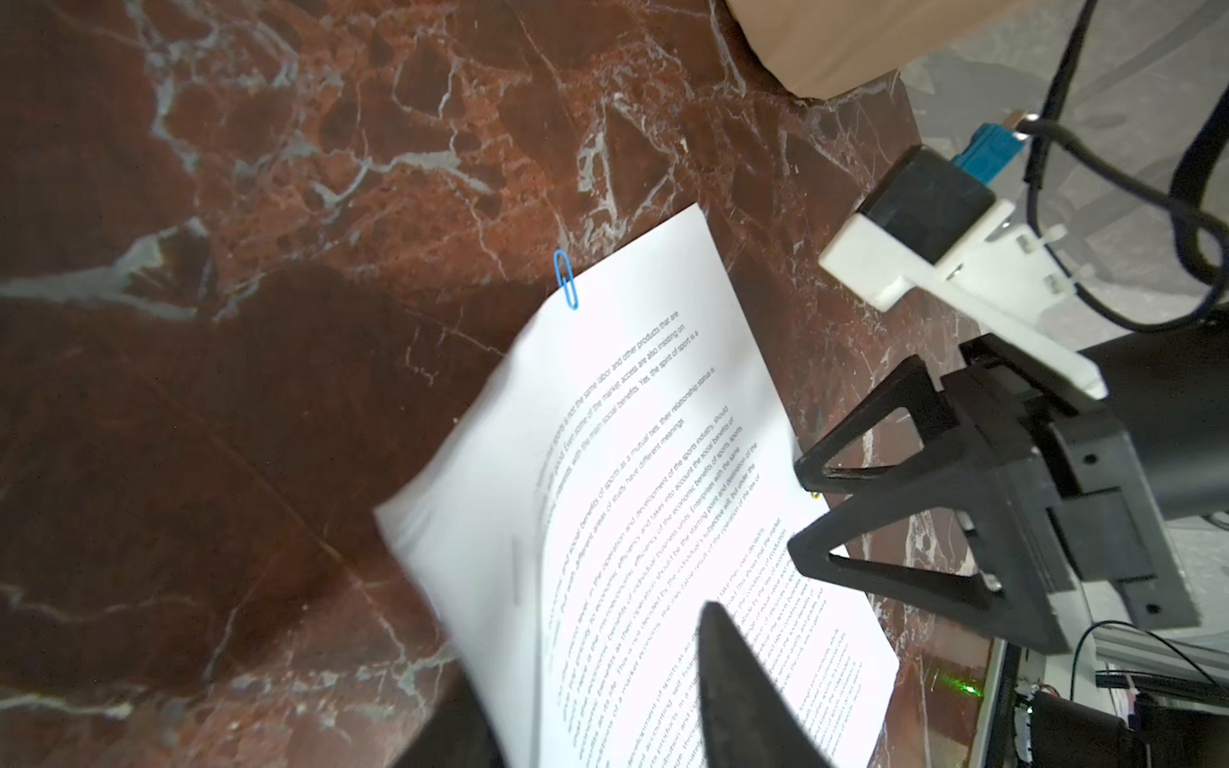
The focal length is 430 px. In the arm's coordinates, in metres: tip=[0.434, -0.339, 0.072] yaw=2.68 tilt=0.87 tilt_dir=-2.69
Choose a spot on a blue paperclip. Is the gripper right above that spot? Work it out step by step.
Blue paperclip: pixel (566, 278)
Where the gripper would land: (512, 575)
Offset right in the picture ≈ 0.017 m
Offset up in the picture ≈ 0.099 m
Picture right, in the arm's axes = (cos(yaw), sin(yaw)) = (cos(2.68), sin(2.68)) = (-0.895, 0.445)
Picture up, in the arm's axes = (-sin(yaw), cos(yaw)) = (-0.445, -0.895)
Move = offset right * picture right + offset up * picture up = 0.017 * (-0.895, 0.445) + 0.099 * (-0.445, -0.895) = (-0.059, -0.081) m
Target = tip + move = (0.434, -0.339) + (-0.059, -0.081) = (0.375, -0.420) m
Distance to move = sqrt((-0.059)^2 + (-0.081)^2) = 0.100 m
Lined up (within 0.02 m)? 0.100 >= 0.02, so no
